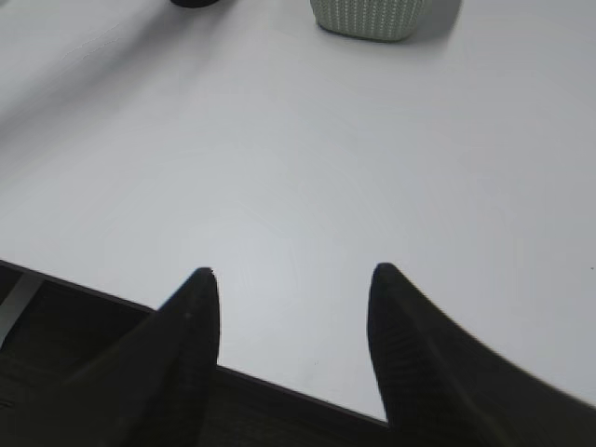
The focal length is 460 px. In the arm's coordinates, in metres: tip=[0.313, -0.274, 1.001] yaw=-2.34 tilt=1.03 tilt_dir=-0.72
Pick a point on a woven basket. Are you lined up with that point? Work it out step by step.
Woven basket: pixel (389, 20)
Spot straight below the gripper: (315, 432)
Offset right in the picture ≈ 0.095 m
Offset up in the picture ≈ 0.394 m
Picture right, in the arm's axes = (cos(yaw), sin(yaw)) = (cos(-2.34), sin(-2.34)) = (-0.696, -0.718)
Picture up, in the arm's axes = (-sin(yaw), cos(yaw)) = (0.718, -0.696)
Move = offset right · picture right + offset up · picture up = 0.095 · (-0.696, -0.718) + 0.394 · (0.718, -0.696) = (0.217, -0.342) m
New position = tip + move = (0.313, -0.274) + (0.217, -0.342) = (0.530, -0.616) m
Distance to move = √(0.217² + (-0.342)²) = 0.405 m
Lined up (within 0.02 m)? 0.405 ≥ 0.02, so no
